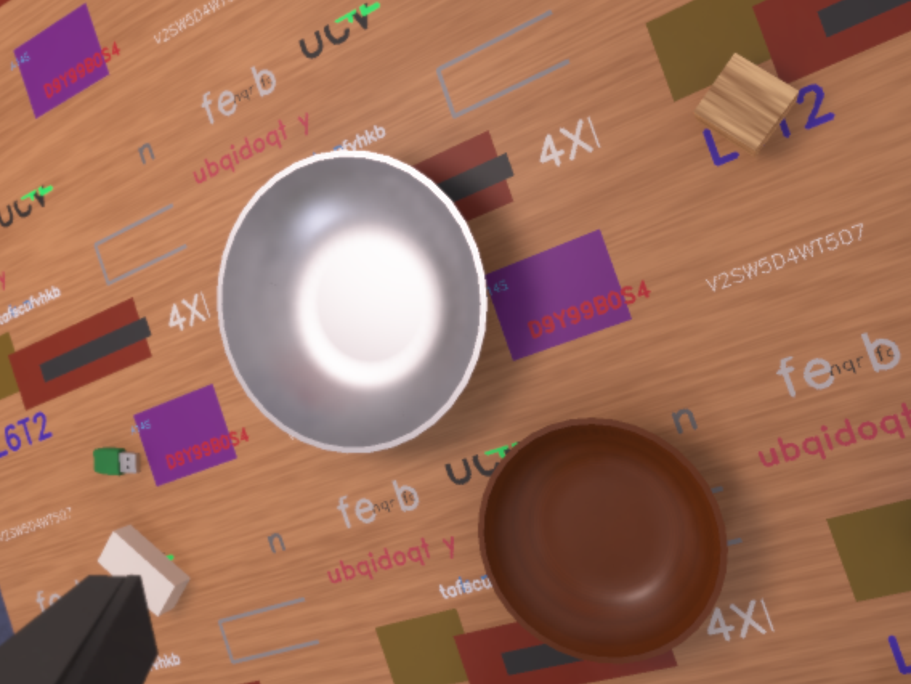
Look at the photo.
> how much left or right till im lined up with the block at [746, 105]
10.1 cm right
> Is the gripper currently to the right of the bowl at [602, 540], so that it must move left? (Y/N)
N
> what's the forward distance to the USB stick at [116, 461] from the fingertips along the gripper's pointing direction
about 32.0 cm
> Which way, up or down in its own camera frame, should the end effector shift to point directly at the block at [746, 105]?
up
